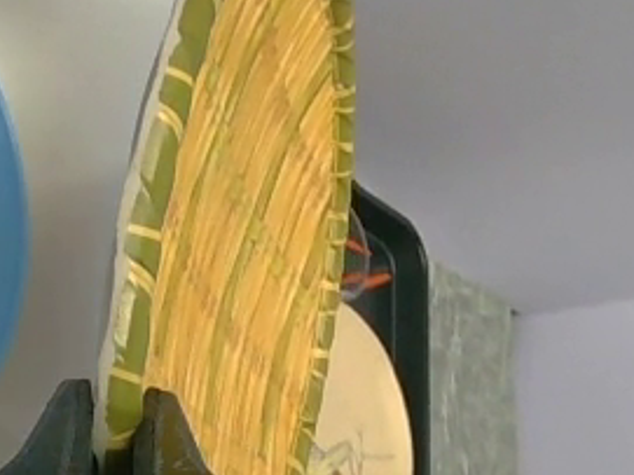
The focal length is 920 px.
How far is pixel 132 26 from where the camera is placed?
383mm

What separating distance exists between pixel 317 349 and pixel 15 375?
22.0 centimetres

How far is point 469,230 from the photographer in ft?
2.600

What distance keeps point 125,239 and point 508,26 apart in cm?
43.4

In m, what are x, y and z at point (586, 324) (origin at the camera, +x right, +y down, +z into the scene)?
(0.261, 0.087, 0.954)

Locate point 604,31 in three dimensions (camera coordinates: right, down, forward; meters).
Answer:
(0.150, -0.109, 0.525)

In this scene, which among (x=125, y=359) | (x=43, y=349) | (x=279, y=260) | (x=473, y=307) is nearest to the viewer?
(x=125, y=359)

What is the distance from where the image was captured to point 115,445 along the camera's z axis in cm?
11.1

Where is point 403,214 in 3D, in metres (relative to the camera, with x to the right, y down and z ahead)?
(0.067, -0.018, 0.762)

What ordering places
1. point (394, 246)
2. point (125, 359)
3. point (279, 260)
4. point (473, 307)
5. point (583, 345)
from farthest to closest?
1. point (583, 345)
2. point (473, 307)
3. point (394, 246)
4. point (279, 260)
5. point (125, 359)

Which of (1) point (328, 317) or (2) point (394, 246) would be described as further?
(2) point (394, 246)

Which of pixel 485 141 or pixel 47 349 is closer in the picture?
pixel 47 349

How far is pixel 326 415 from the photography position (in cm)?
62.7

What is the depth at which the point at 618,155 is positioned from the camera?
0.668m

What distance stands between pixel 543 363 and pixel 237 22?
840 mm

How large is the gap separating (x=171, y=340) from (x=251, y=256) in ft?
0.148

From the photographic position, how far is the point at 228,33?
0.174 meters

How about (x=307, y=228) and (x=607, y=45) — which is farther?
(x=607, y=45)

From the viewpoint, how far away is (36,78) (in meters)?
0.412

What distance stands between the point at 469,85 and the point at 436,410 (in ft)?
1.020

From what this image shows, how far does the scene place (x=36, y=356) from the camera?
1.431 feet

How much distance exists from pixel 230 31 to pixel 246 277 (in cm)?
5.8

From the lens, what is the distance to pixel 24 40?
0.409m
